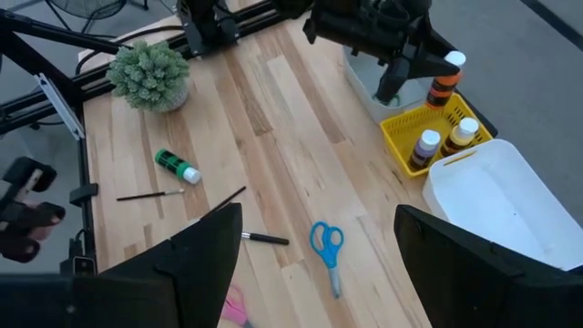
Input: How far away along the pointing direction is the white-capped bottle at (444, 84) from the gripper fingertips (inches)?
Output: Approximately 13.5 in
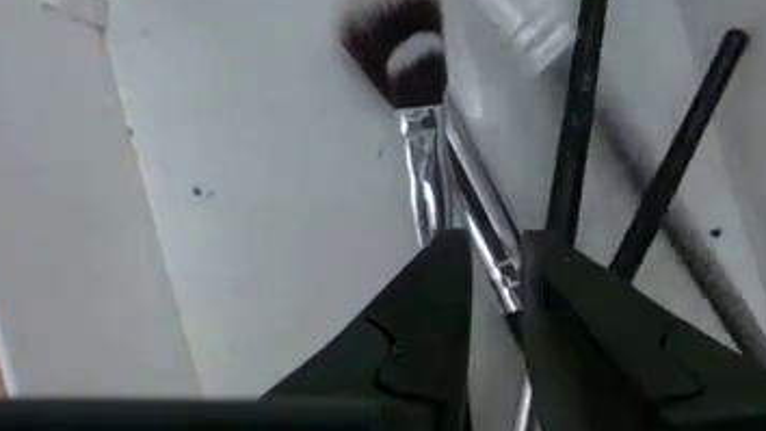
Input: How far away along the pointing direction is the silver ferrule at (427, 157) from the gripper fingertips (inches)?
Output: Approximately 1.3 in
